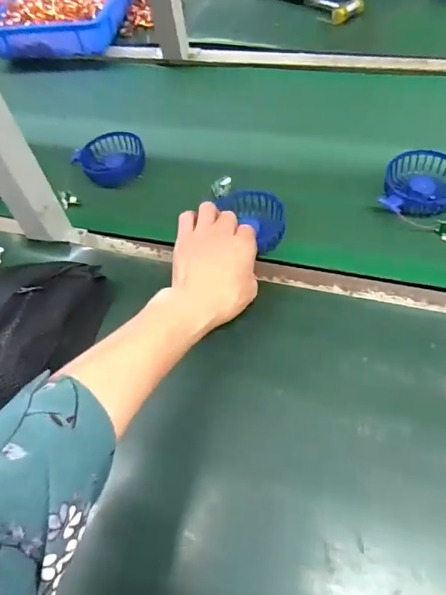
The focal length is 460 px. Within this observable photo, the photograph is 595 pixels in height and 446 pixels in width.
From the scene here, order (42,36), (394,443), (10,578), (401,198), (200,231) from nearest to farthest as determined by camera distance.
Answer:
(10,578) → (394,443) → (200,231) → (401,198) → (42,36)

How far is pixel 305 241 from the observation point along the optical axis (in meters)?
0.830

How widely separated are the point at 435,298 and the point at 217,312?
229 millimetres

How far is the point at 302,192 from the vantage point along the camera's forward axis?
2.705 feet

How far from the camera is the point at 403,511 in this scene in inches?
14.63

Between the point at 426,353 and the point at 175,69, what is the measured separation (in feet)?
2.022

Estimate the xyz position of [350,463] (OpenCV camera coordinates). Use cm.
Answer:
(10.6, 13.8, 39.7)

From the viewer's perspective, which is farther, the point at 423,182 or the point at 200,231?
the point at 423,182

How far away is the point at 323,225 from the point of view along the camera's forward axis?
2.722 ft

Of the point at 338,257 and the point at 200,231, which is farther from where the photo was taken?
the point at 338,257

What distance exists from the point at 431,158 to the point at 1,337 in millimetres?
508

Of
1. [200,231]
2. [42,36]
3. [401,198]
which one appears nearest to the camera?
[200,231]

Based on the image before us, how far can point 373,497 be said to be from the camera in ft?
1.249

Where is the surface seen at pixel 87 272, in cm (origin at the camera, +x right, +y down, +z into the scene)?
(-14.4, -2.8, 49.2)

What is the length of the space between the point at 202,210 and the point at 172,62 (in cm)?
44.8

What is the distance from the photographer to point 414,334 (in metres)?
0.445

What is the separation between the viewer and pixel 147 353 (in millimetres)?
341

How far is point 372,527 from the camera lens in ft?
1.221

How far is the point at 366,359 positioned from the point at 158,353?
0.686ft

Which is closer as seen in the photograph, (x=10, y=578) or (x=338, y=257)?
(x=10, y=578)

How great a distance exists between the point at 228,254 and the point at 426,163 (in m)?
0.285

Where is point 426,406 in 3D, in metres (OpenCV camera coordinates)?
(0.178, 0.094, 0.410)

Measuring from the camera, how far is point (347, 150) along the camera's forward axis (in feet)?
2.677
